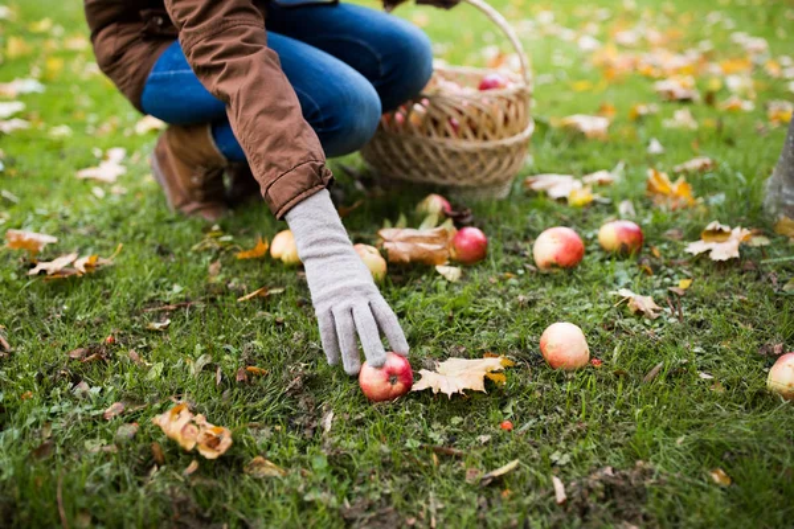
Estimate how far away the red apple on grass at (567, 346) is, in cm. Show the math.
Endpoints: (539, 345), (588, 346)
Actual span ~ 12.9 cm
Apparent span = sqrt((588 - 539)**2 + (346 - 345)**2) = 49 px
Focal length ~ 650 px
Depth = focal length * actual span / apparent span = 650 * 12.9 / 49 = 171.1 cm
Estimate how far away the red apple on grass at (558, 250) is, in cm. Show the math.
Endpoints: (532, 248), (584, 248)
Actual span ~ 17.3 cm
Apparent span = 584 - 532 = 52 px
Depth = focal length * actual span / apparent span = 650 * 17.3 / 52 = 216.2 cm
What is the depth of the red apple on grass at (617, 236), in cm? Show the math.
Endpoints: (597, 237), (644, 237)
Actual span ~ 16.3 cm
Apparent span = 644 - 597 = 47 px
Depth = focal length * actual span / apparent span = 650 * 16.3 / 47 = 225.4 cm
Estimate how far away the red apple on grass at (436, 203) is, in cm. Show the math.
Endpoints: (416, 206), (451, 206)
Actual span ~ 13.5 cm
Apparent span = 451 - 416 = 35 px
Depth = focal length * actual span / apparent span = 650 * 13.5 / 35 = 250.7 cm
